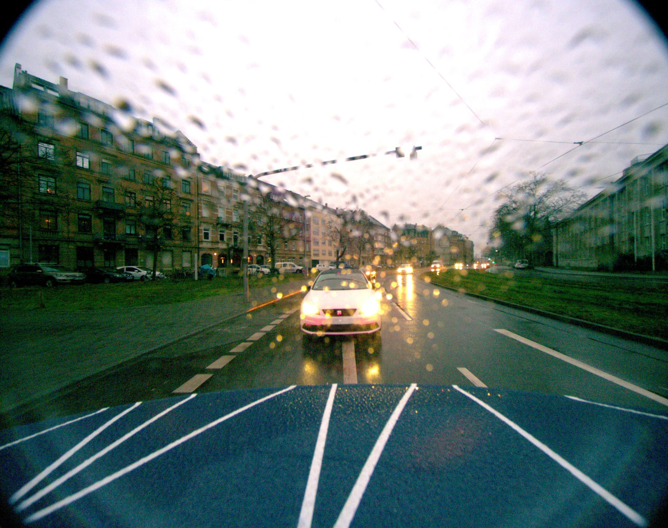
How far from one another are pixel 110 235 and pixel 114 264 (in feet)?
11.3

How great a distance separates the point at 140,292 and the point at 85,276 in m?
7.32

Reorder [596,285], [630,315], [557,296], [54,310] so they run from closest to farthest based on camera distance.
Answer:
[630,315]
[54,310]
[557,296]
[596,285]

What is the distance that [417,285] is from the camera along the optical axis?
56.8 feet

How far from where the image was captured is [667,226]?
74.3ft

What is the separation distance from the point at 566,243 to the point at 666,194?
146 ft

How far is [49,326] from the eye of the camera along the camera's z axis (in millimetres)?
6213

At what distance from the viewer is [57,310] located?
8247 mm

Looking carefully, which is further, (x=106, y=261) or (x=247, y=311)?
(x=106, y=261)

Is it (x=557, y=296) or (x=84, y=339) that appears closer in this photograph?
(x=84, y=339)

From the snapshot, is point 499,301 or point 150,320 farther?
point 499,301

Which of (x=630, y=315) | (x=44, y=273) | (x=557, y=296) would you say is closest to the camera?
(x=630, y=315)

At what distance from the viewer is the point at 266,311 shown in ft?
29.4

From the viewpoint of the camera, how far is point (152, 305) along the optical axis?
975 centimetres

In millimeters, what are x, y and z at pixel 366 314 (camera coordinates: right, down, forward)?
(653, 1015, 4963)

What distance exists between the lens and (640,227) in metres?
28.2

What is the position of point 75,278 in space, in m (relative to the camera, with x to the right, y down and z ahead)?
(-17.95, 0.80, 16.20)

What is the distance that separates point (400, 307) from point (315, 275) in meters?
23.1

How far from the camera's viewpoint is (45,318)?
23.4 feet

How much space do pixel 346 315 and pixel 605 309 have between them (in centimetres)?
851

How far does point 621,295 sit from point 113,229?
44114 millimetres

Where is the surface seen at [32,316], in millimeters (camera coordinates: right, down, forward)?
(-9527, 1577, 7390)

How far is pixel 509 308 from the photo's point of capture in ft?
25.1
